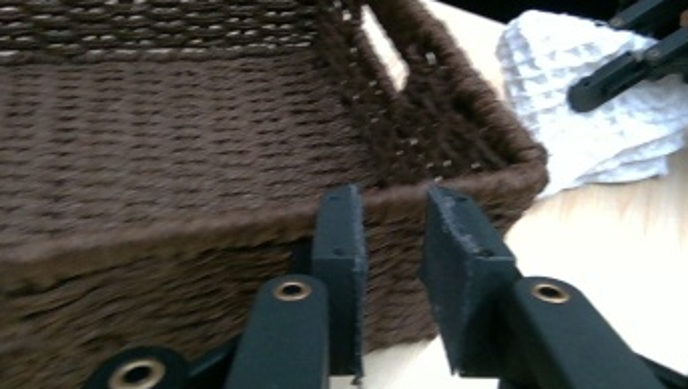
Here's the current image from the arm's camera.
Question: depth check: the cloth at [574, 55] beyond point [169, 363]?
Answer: yep

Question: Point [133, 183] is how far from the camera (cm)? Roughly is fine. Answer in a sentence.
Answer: Point [133, 183] lies at roughly 26 centimetres from the camera.

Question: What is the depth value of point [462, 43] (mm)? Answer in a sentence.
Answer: Point [462, 43] has a depth from the camera of 404 millimetres.

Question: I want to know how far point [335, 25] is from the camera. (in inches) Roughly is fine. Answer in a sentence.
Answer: The depth of point [335, 25] is 12 inches.

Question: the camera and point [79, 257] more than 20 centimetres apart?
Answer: nope

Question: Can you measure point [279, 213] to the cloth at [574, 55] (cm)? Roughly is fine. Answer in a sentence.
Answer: The segment joining point [279, 213] and the cloth at [574, 55] has a length of 22 centimetres.

